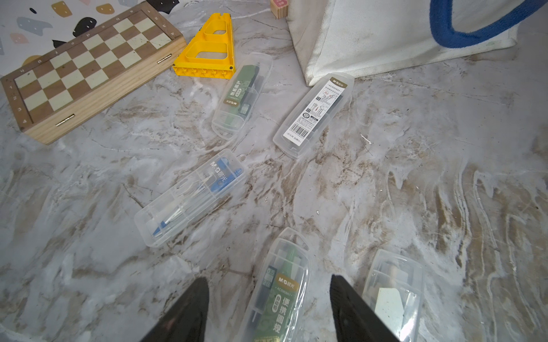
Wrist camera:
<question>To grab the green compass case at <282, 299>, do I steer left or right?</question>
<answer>Right, as far as I can tell.</answer>
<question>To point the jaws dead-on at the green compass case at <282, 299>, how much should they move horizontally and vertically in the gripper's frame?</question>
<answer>Move 1.0 cm right and 8.1 cm down.</answer>
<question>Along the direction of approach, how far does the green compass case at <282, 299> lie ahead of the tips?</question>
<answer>4.6 cm from the fingertips.</answer>
